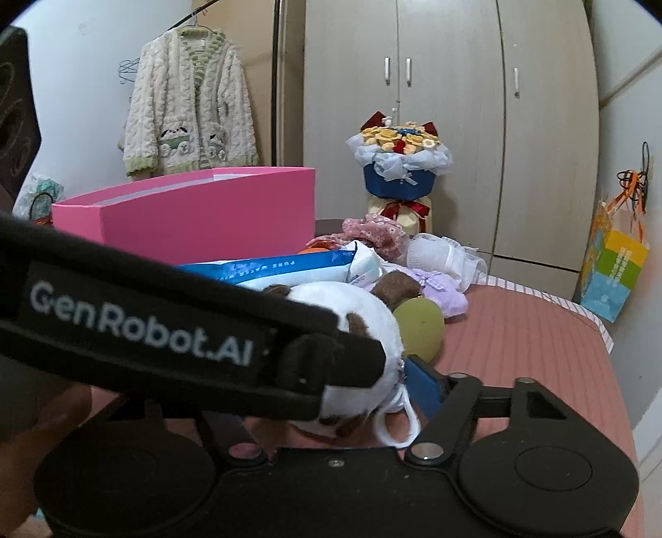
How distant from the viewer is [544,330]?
0.801ft

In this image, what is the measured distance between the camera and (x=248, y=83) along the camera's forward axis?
1.09 m

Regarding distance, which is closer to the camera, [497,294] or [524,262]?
[497,294]

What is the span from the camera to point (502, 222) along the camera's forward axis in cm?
87.1

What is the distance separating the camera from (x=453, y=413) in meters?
0.07

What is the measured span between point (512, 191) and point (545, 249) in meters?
0.22

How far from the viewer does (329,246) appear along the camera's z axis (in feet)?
0.98

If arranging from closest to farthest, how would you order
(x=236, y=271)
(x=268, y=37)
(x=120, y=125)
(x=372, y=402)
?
(x=372, y=402) → (x=236, y=271) → (x=268, y=37) → (x=120, y=125)

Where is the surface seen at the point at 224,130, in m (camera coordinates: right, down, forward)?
(-0.438, -0.642, 1.055)

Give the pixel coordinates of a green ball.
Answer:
(418,327)

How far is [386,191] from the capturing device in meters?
0.75

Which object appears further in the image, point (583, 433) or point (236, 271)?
point (236, 271)

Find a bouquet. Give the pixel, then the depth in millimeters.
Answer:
(399, 161), 679 millimeters

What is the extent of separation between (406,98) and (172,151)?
811 mm

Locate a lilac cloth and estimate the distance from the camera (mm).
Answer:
(439, 285), 245 mm

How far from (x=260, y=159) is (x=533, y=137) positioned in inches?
41.72

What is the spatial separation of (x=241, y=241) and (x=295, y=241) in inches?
3.85

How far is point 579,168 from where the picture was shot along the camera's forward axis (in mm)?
687

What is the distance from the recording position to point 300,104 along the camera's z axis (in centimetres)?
117.7

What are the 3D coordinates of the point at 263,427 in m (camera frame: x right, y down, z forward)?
(-0.038, 0.072, 0.151)
